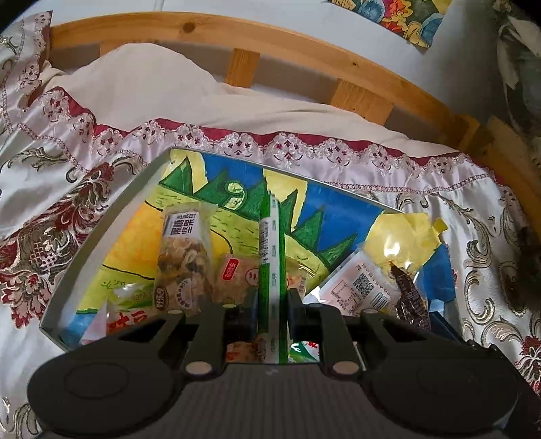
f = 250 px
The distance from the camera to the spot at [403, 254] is 0.260 metres.
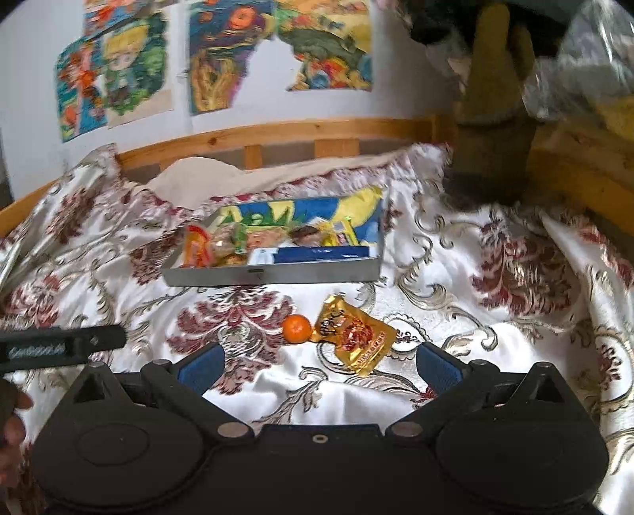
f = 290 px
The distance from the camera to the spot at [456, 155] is 0.382 metres.
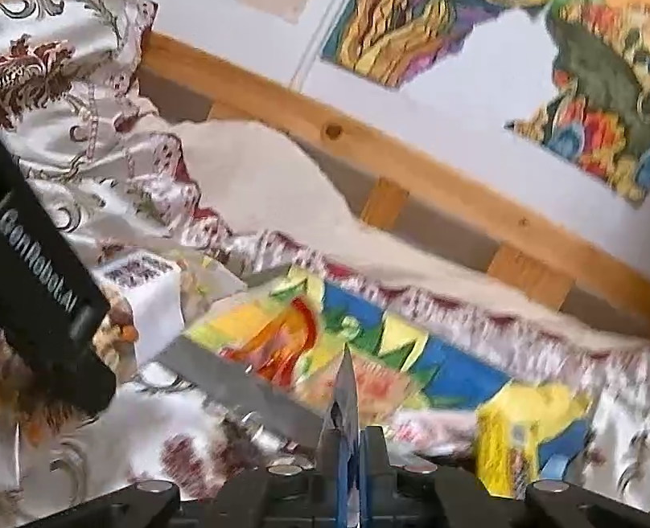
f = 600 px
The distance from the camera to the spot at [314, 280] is 0.641 metres.
